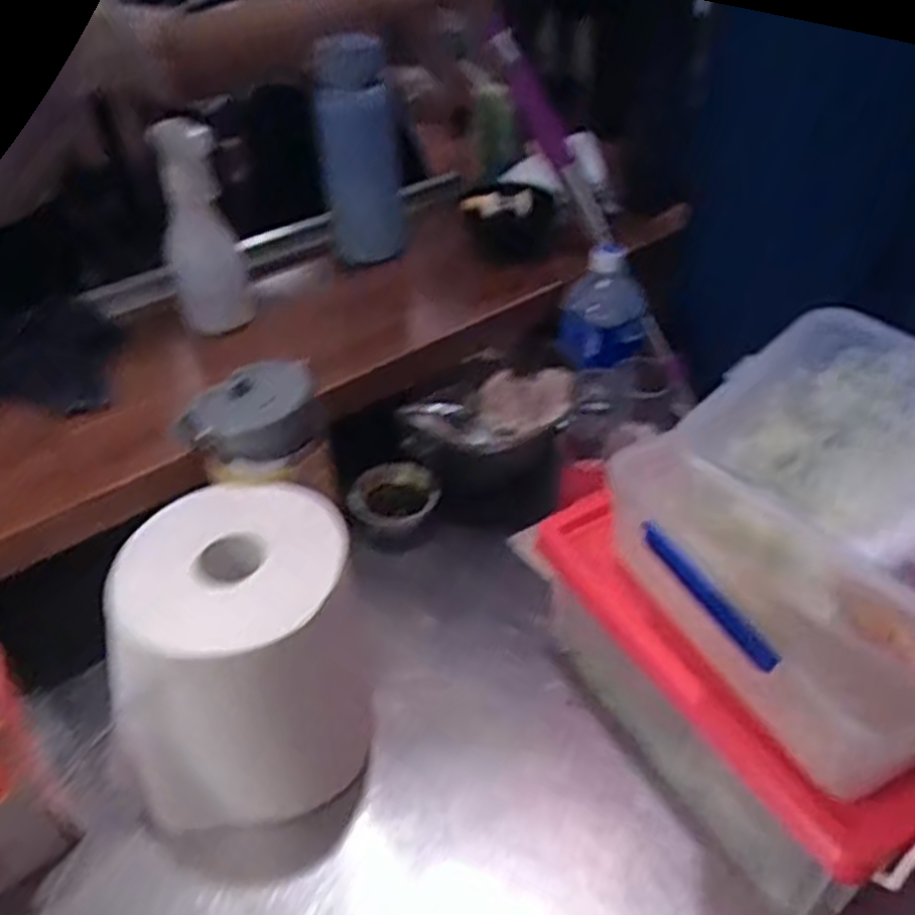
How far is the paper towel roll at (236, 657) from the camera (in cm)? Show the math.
Edge pixels: (236, 486), (236, 824)
Physical size ≈ 23.8 cm
Apparent size = 824 - 486 = 338 px
Focal length ≈ 800 px
Distance from the camera = focal length × physical size / apparent size = 800 × 23.8 / 338 = 56.3 cm
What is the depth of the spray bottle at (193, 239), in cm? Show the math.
Edge pixels: (167, 119), (224, 334)
Physical size ≈ 20.5 cm
Apparent size = √((224 - 167)² + (334 - 119)²) = 222 px
Distance from the camera = focal length × physical size / apparent size = 800 × 20.5 / 222 = 73.9 cm
